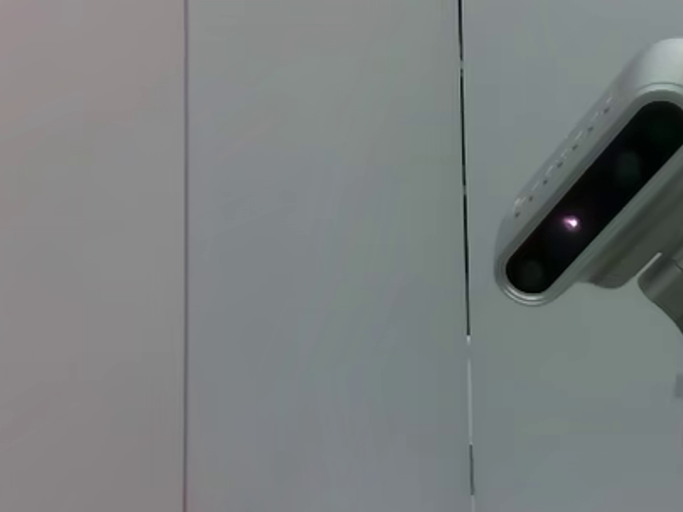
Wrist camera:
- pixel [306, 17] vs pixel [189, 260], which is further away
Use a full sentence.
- Measured from the camera, the farther of pixel [306, 17] and pixel [189, 260] is pixel [306, 17].
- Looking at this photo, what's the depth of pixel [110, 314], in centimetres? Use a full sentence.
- The camera is separated from pixel [110, 314] by 53.9 cm.
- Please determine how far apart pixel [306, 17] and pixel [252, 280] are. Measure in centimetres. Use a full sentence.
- Pixel [306, 17] and pixel [252, 280] are 20.0 cm apart.
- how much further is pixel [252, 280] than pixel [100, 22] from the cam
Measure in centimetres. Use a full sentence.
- Relative to pixel [100, 22], pixel [252, 280] is further back by 10.5 cm.
